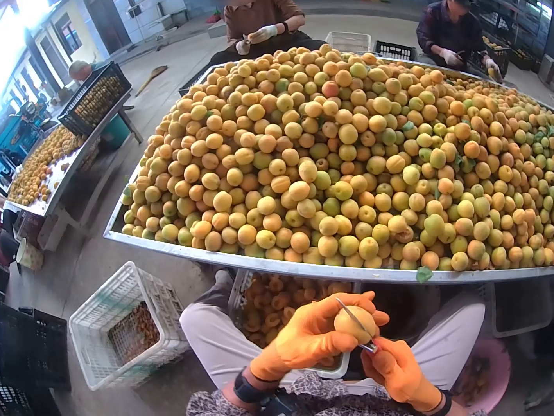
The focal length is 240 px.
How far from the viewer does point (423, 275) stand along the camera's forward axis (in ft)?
1.336

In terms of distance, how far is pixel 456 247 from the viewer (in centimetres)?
41.1

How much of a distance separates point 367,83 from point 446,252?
0.477m

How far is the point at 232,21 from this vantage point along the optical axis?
3.525 feet

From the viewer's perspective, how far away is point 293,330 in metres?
0.241

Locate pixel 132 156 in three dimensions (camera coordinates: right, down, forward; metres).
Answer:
(-1.114, -0.397, 1.571)

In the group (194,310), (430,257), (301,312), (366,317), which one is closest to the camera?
(366,317)

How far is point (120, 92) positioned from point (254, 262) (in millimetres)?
1490

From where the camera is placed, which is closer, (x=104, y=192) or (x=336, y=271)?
(x=336, y=271)

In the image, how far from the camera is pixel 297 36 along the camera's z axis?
3.753 ft

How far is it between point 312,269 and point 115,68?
65.08 inches

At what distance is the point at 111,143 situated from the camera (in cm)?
153.6

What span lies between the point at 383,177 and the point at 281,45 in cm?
114.3

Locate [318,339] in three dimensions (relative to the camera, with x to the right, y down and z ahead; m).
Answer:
(0.043, 0.139, 0.225)

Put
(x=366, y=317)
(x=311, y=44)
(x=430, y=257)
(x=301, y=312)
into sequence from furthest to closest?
(x=311, y=44)
(x=430, y=257)
(x=301, y=312)
(x=366, y=317)

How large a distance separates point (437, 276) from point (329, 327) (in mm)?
319

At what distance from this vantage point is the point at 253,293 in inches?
27.30

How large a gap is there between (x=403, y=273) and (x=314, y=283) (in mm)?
330

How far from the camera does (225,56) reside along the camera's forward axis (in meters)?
1.156

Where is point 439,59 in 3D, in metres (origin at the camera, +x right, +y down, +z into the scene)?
(0.861, -0.813, 0.880)

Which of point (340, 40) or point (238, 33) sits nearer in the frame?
point (238, 33)

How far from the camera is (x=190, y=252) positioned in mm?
540
